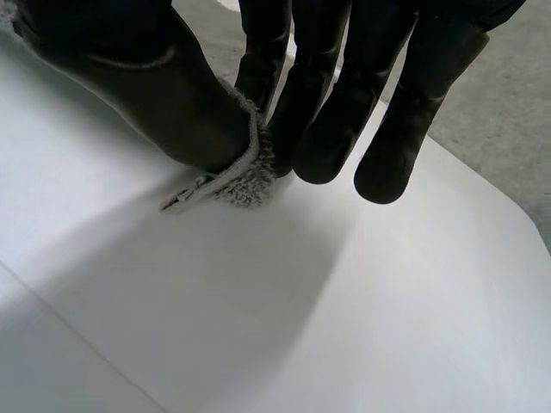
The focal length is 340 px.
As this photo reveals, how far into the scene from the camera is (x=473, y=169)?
53.6 cm

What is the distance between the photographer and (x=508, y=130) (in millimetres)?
496

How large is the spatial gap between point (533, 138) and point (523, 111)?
4.4 centimetres

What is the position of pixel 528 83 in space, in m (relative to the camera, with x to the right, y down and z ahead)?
(0.353, -0.166, 0.464)

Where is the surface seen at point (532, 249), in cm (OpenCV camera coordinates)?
(31.3, 5.5, 40.4)

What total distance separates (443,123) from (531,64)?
12.7 cm

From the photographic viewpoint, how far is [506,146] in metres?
0.505

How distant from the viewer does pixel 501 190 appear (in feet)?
1.741

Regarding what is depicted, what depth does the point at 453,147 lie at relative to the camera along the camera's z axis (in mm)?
535

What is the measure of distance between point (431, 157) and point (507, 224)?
0.125m

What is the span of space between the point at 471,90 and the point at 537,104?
86mm

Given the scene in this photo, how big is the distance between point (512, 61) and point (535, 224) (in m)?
0.254

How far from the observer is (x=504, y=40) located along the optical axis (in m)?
0.456

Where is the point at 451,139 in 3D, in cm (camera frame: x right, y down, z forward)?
(28.3, -10.1, 53.2)

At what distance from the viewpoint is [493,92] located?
1.589 ft

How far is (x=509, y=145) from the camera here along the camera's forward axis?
0.503m

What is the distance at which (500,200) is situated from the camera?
0.494 m
